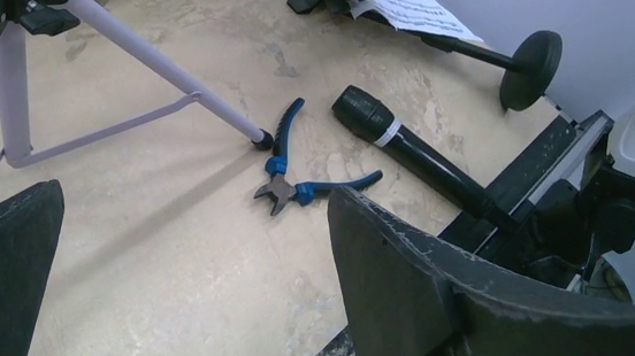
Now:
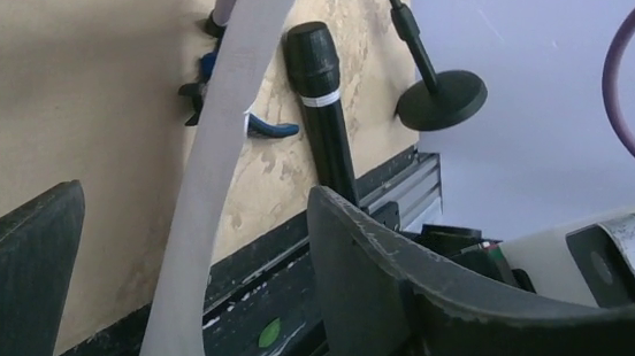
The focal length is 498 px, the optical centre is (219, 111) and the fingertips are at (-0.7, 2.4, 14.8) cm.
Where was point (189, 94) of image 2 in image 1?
[263, 194]
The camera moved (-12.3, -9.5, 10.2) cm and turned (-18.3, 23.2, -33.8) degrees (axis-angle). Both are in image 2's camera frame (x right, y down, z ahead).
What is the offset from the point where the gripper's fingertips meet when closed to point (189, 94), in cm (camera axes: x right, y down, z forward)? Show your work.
Same point in image 1: (263, 194)
Lens distortion: small
Corrected for the turn = (263, 194) rotated by (18.3, -23.2, 33.8) degrees = (57, -10)
Disparity in x = 57 - 189 = -132 px
Pixels from centre = 57 - 219 = -162 px
Depth = (focal length * move right - pixels from centre * move ahead) / disparity = (498 * (-12.3) - (-162) * 10.2) / (-132) = (-6125.4 - (-1652.4)) / (-132) = -4473 / (-132) = 33.9 cm
Right of the camera = (x - centre x) * depth / focal length = (189 - 219) * 33.9 / 498 = -2.0 cm
Down from the camera = (y - centre y) * depth / focal length = (94 - 111) * 33.9 / 498 = -1.2 cm
Offset = (right, down, depth) - fingertips = (-2.0, -1.2, 33.9) - (-0.7, 2.4, 14.8) = (-1.3, -3.6, 19.1) cm
Between the fingers? no
